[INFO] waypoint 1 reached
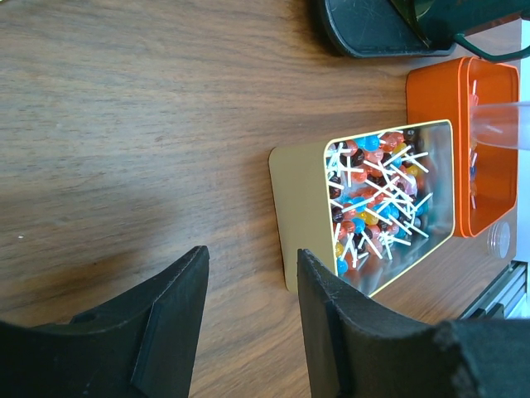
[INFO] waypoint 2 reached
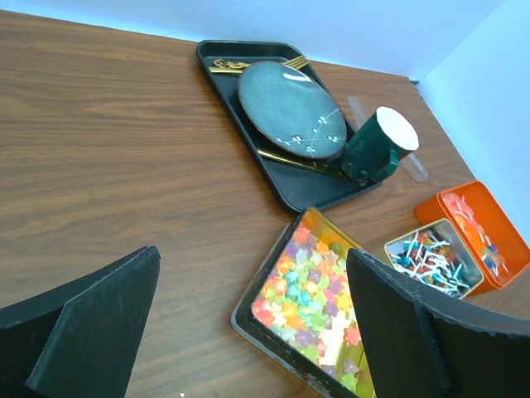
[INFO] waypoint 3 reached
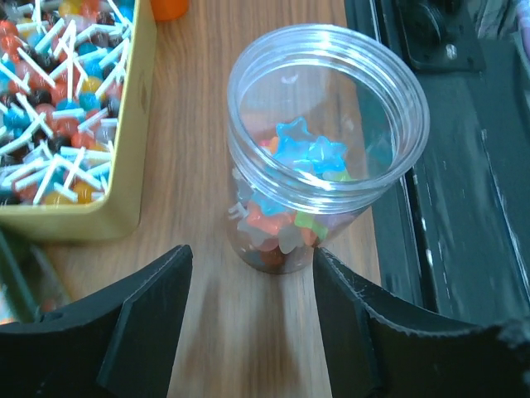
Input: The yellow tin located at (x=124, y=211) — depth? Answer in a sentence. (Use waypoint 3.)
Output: The camera depth at the yellow tin located at (x=124, y=211) is 176 mm.
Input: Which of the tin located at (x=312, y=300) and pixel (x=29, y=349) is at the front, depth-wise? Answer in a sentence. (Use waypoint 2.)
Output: Of the tin located at (x=312, y=300) and pixel (x=29, y=349), the shallower in depth is pixel (x=29, y=349).
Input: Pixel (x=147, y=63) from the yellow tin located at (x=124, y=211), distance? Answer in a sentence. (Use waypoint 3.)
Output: Pixel (x=147, y=63) and the yellow tin located at (x=124, y=211) are 117 mm apart.
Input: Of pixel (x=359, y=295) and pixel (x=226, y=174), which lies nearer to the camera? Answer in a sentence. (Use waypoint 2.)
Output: Pixel (x=359, y=295) and pixel (x=226, y=174) differ in depth, and the closer of them is pixel (x=359, y=295).
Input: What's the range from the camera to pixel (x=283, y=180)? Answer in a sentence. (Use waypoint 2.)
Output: Pixel (x=283, y=180) sits 489 mm from the camera.
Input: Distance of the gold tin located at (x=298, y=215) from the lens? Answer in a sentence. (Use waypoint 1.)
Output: The camera sees the gold tin located at (x=298, y=215) at a depth of 215 mm.
